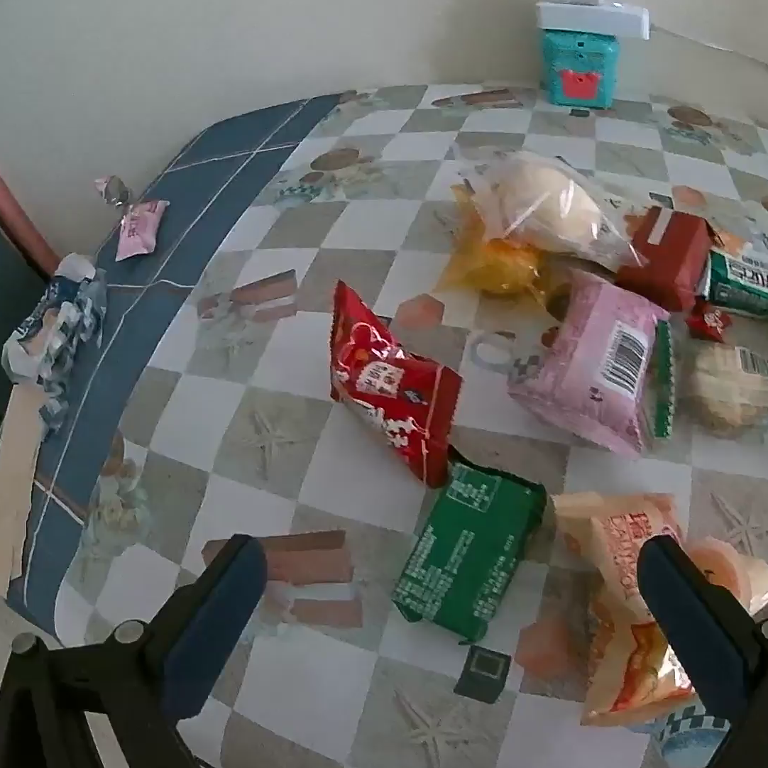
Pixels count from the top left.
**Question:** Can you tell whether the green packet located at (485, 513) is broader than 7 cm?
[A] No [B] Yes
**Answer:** A

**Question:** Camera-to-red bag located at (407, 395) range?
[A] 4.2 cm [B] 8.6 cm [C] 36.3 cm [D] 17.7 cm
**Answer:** D

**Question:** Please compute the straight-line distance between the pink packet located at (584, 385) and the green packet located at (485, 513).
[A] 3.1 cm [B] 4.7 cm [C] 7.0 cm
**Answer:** C

